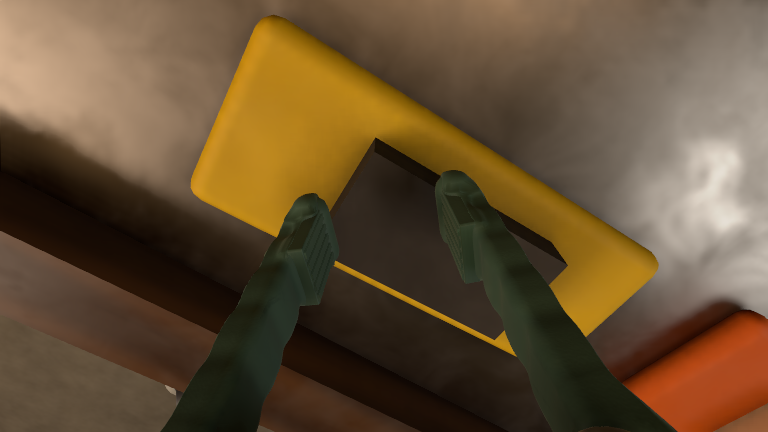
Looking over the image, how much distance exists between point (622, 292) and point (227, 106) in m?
0.253

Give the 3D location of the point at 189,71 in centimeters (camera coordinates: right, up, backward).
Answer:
(-10.3, 7.6, -21.4)

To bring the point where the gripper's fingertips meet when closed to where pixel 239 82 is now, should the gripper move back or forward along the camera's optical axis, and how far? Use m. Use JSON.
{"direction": "forward", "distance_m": 0.020}

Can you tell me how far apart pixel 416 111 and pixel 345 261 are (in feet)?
0.280

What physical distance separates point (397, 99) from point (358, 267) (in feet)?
0.291

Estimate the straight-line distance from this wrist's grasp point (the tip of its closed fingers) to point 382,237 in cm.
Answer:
3.1

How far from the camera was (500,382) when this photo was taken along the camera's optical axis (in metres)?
0.318

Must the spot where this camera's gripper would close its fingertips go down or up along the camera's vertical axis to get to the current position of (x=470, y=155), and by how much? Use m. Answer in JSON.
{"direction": "up", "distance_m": 0.033}

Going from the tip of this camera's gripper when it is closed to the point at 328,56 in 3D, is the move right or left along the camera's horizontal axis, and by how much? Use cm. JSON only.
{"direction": "left", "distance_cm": 2.7}

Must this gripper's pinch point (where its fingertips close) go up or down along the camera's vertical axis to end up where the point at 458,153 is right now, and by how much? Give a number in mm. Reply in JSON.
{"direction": "up", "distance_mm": 33}

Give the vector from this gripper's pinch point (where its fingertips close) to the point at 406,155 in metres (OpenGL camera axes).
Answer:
(0.011, 0.032, -0.035)

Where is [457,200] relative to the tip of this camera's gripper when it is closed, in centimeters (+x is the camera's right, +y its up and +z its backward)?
(2.7, 0.7, 2.5)

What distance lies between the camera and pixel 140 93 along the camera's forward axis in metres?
0.219

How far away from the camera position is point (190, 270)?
0.883 ft

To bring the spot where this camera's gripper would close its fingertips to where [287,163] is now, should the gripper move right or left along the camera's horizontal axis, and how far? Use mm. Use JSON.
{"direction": "left", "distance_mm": 51}

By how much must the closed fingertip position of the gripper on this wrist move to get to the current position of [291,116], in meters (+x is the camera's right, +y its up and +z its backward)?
(-0.047, 0.051, -0.026)

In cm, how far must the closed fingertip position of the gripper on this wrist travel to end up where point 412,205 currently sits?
2.6

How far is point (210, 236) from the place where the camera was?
26.0cm

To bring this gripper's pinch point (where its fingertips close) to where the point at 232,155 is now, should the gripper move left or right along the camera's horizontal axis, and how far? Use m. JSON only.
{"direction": "left", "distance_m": 0.080}

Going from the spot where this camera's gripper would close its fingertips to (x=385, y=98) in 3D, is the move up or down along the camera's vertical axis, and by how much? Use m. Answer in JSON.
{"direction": "up", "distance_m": 0.059}
